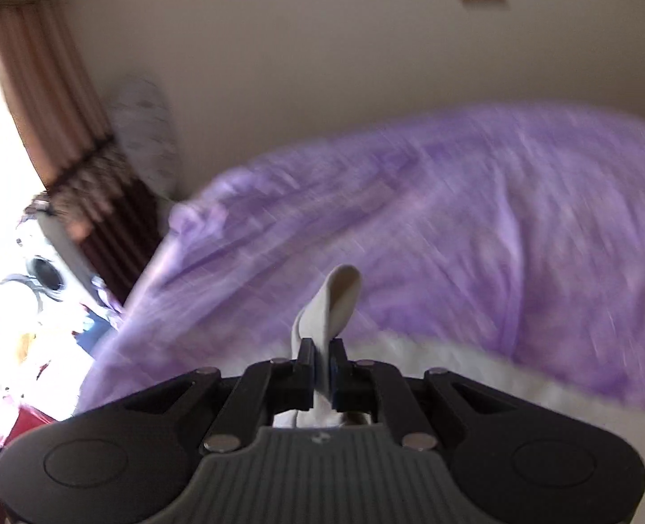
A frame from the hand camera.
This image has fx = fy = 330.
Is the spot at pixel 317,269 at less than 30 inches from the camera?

yes

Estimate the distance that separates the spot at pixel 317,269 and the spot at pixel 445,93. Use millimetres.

Just about 1388 millimetres.

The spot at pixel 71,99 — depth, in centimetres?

It's about 122.3 centimetres away.

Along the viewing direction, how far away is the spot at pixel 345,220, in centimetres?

Somewhere near 70.8 centimetres.

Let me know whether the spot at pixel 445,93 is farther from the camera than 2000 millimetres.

no

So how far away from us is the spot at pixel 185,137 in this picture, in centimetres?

That's 176.4 centimetres.

